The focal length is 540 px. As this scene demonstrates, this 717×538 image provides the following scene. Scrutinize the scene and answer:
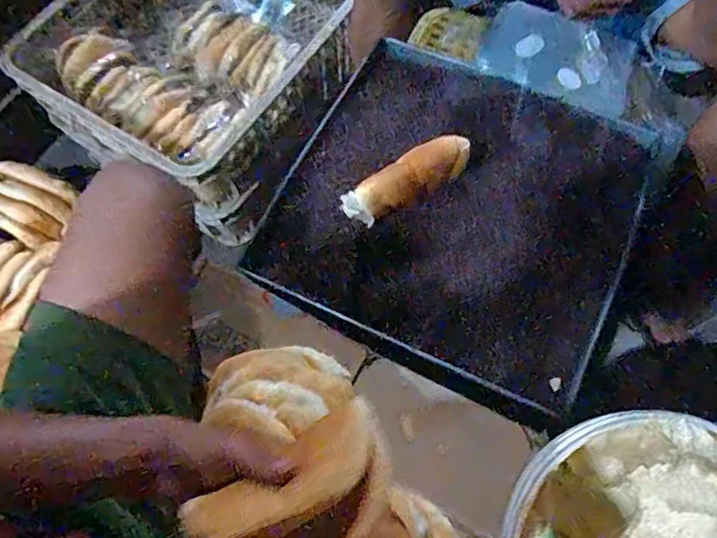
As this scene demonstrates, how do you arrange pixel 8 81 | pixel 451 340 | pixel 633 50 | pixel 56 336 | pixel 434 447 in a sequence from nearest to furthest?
pixel 56 336, pixel 434 447, pixel 451 340, pixel 633 50, pixel 8 81

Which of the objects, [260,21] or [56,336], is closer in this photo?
[56,336]

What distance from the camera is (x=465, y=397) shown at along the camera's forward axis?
0.646 meters

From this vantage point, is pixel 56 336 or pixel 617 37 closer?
pixel 56 336

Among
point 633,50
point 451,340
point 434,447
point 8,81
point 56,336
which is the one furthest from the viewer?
point 8,81

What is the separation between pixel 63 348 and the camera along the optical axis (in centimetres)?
47.9

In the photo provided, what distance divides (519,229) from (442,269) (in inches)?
4.67

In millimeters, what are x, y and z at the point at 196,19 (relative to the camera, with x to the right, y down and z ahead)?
(-305, -473, 1059)

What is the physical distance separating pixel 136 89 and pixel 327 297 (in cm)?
56.8

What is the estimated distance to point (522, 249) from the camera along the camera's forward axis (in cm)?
70.8

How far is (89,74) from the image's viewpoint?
39.47 inches

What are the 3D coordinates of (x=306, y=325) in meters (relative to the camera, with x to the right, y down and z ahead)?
(-0.063, 0.071, 0.690)

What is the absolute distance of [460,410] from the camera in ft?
2.089

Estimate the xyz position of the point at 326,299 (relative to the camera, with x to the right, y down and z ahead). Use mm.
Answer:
(-40, 39, 700)

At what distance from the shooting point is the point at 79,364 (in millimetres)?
484

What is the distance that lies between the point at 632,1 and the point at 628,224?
1.288 ft

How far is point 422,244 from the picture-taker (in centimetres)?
70.4

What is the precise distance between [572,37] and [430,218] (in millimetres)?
428

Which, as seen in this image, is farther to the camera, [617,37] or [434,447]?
[617,37]

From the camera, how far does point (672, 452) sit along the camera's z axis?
1.700 ft

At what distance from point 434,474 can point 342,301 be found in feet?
0.778

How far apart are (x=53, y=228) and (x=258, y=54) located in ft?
1.613

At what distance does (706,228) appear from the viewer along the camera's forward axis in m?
0.854
